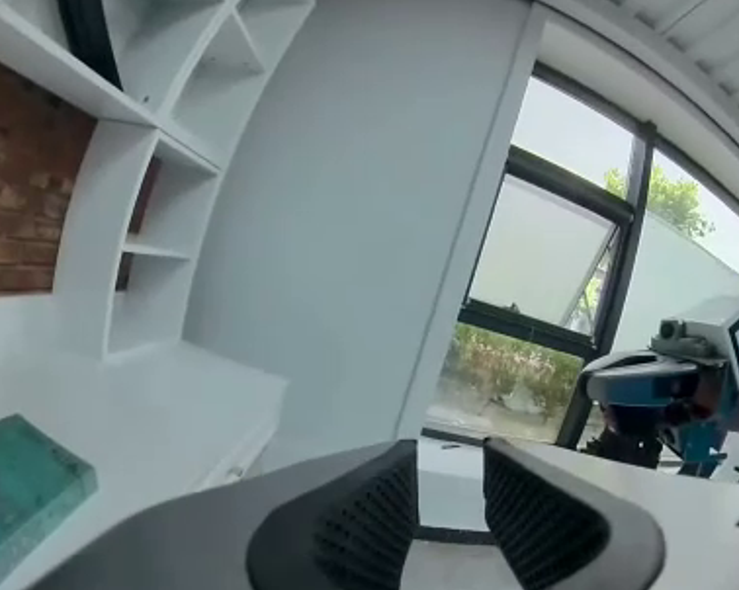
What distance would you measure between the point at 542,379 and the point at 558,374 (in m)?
0.101

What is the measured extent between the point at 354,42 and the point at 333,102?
1.081 ft

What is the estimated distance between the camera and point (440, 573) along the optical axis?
936 millimetres

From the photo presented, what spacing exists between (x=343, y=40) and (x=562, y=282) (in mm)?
1643

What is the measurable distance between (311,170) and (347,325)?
1.972ft

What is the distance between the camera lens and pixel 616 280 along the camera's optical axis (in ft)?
4.136

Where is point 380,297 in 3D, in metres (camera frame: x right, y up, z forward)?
(0.038, -0.011, 1.102)

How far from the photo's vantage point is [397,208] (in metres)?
1.090

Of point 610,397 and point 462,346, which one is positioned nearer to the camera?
point 610,397

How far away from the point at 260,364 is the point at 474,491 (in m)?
1.043

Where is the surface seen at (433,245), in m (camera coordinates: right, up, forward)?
(0.234, 0.190, 1.085)

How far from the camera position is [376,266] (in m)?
1.101

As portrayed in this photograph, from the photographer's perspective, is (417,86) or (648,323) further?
(648,323)

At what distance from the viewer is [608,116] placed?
126.3 centimetres

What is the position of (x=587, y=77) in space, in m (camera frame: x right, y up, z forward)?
(1.185, 1.323, 1.183)

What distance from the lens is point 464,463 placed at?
120.1 cm

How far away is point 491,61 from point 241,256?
1.347 metres

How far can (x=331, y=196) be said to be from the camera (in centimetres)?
110.8

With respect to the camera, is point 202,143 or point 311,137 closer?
point 202,143

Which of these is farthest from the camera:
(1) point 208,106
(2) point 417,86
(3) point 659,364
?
(2) point 417,86

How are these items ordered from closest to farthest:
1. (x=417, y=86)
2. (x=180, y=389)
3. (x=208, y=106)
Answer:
(x=180, y=389), (x=208, y=106), (x=417, y=86)

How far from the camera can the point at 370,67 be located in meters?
1.083

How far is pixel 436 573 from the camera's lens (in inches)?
36.89
